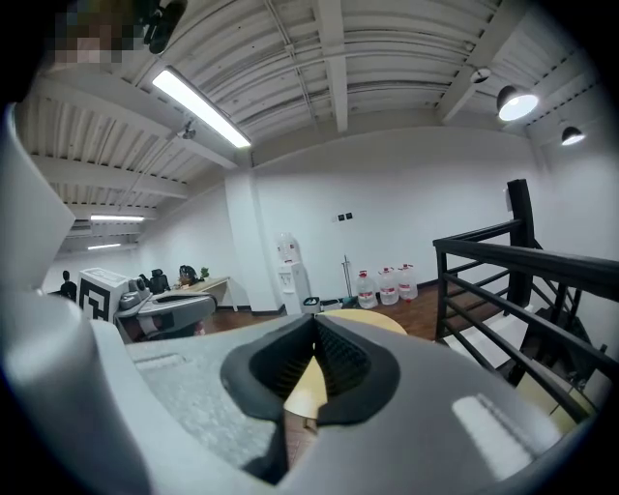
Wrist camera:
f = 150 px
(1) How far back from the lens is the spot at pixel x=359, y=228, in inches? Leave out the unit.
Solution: 81.2
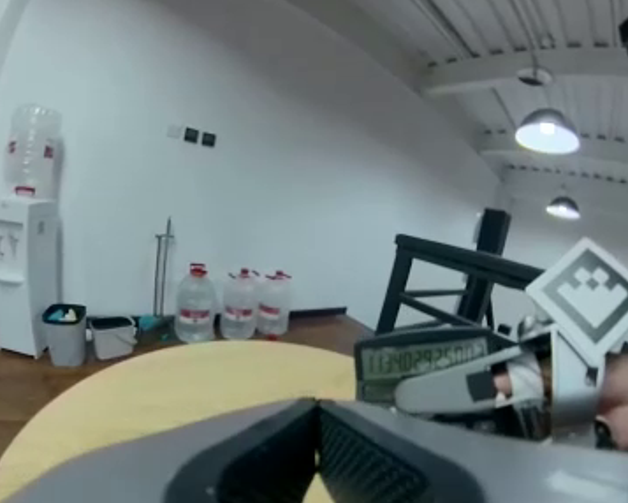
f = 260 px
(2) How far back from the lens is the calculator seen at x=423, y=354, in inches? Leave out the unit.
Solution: 6.9
